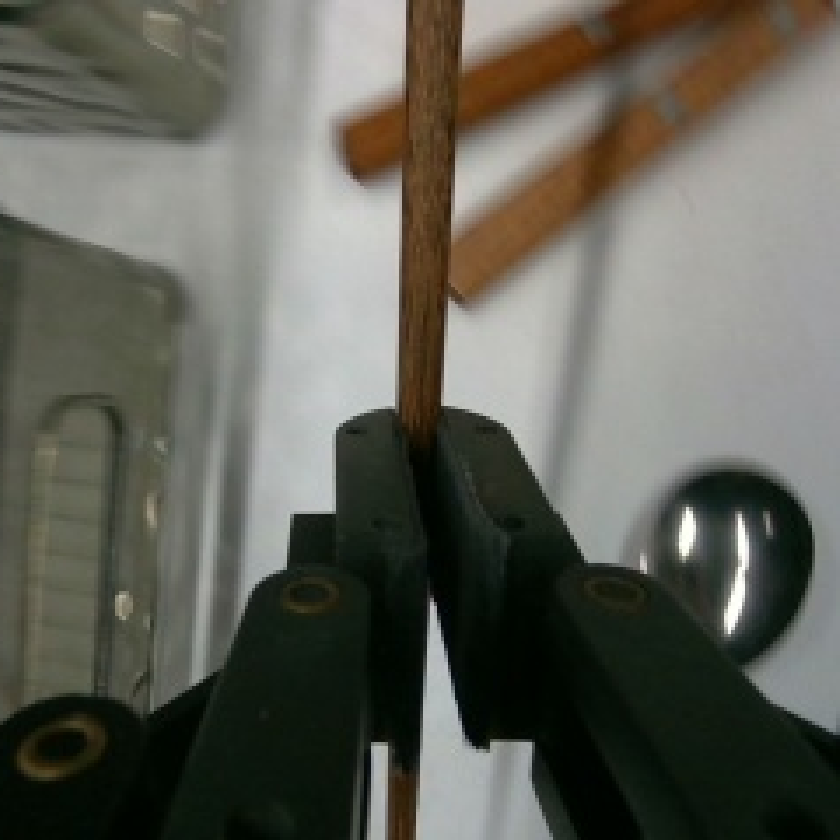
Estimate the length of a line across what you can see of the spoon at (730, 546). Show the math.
Physical span ≈ 4.0 cm
Opposite edges: (672, 492), (797, 609)
Span in pixels = sqrt((797 - 672)^2 + (609 - 492)^2) = 171 px
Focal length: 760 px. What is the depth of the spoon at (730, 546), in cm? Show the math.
Depth = focal length * physical span / span in pixels = 760 * 4.0 / 171 = 17.8 cm
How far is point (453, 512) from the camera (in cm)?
8.3
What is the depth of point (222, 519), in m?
0.204
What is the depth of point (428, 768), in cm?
19.8
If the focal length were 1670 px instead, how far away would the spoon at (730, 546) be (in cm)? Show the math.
Depth = focal length * physical span / span in pixels = 1670 * 4.0 / 171 = 39.1 cm
